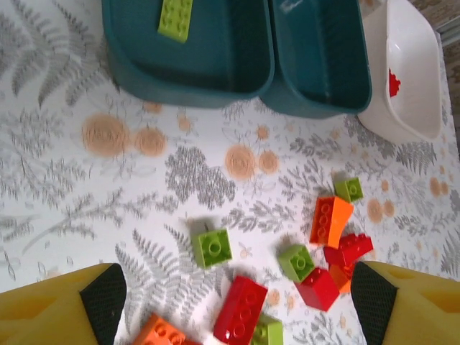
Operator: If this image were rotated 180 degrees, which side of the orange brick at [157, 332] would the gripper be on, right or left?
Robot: left
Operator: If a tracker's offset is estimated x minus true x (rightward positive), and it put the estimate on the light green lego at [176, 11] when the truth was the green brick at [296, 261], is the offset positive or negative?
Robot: negative
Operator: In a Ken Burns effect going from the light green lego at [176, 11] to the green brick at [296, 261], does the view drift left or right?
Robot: right
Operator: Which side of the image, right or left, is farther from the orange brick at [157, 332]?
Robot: right
